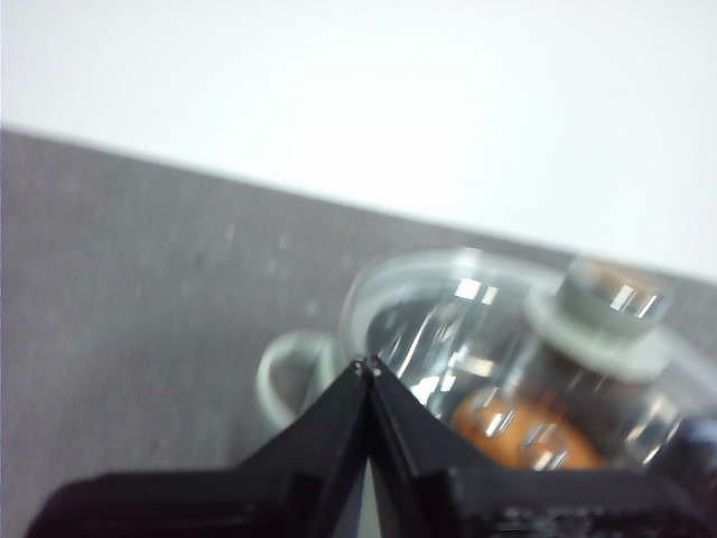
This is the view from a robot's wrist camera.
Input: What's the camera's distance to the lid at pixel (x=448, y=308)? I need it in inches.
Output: around 13.6in
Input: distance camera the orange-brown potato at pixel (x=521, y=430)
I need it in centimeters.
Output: around 28.8cm
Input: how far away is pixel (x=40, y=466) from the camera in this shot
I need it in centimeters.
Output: around 28.3cm
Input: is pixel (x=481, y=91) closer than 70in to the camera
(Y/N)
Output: Y
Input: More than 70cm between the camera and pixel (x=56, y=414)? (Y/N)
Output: N
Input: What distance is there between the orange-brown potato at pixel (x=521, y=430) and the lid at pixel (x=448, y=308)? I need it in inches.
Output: around 3.6in
